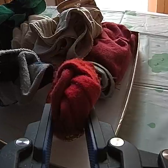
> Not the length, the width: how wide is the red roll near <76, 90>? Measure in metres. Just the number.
0.028
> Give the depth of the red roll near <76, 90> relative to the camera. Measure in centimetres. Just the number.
10.2
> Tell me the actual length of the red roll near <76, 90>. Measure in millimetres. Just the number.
56
